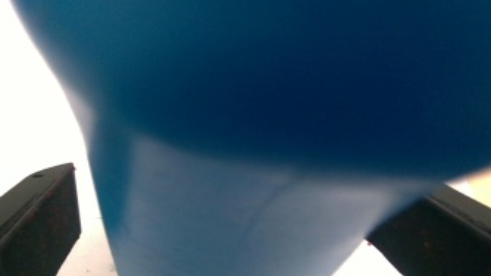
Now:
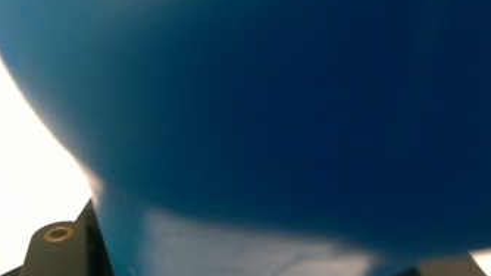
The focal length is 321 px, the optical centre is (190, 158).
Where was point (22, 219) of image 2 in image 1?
out of view
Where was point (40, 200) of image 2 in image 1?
out of view
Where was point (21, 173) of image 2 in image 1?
out of view
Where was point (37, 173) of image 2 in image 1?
out of view
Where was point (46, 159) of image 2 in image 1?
out of view
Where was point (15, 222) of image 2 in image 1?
out of view
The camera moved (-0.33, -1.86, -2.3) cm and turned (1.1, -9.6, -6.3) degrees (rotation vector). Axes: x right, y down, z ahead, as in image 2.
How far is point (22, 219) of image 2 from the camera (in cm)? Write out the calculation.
Same point in image 1: out of view, so can't triangulate
Estimated depth ≈ 21.4 cm
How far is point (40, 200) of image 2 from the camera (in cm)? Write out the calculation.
Same point in image 1: out of view, so can't triangulate
Estimated depth ≈ 22.3 cm
